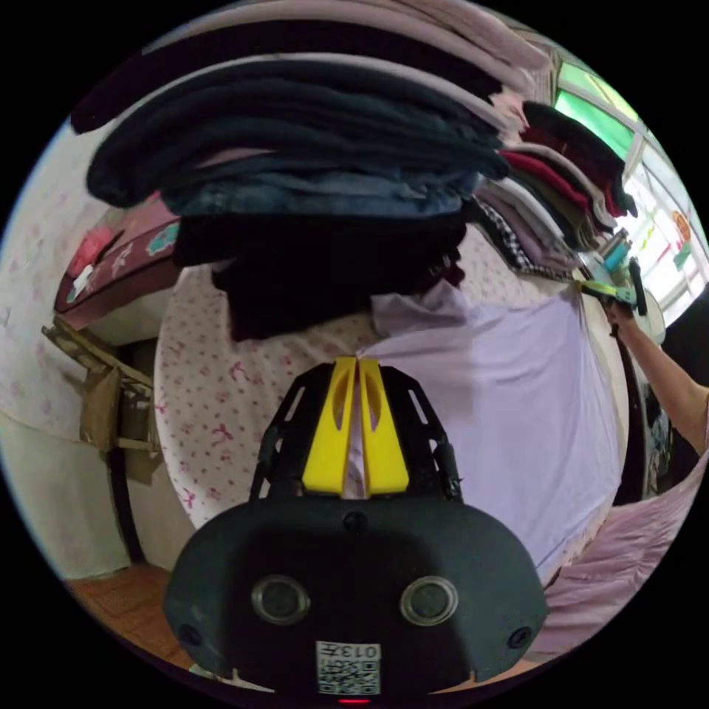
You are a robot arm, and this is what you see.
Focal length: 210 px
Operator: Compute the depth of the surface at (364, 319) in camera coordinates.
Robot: 31.7 centimetres
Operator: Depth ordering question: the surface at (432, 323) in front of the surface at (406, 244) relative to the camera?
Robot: nope
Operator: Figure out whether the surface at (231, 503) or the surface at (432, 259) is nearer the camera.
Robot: the surface at (231, 503)
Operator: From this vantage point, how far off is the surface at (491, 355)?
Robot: 31.6 centimetres
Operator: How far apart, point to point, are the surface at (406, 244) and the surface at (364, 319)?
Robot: 12.6 centimetres
